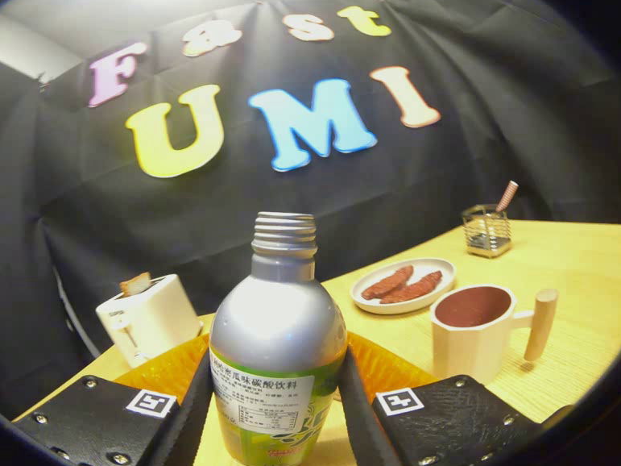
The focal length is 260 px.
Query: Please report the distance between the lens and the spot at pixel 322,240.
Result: 69.4 cm or so.
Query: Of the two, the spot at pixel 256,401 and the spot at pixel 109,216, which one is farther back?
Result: The spot at pixel 109,216, by depth.
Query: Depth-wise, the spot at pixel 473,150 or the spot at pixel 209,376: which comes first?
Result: The nearer one is the spot at pixel 209,376.
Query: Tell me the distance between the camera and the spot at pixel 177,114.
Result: Depth: 63.8 cm.
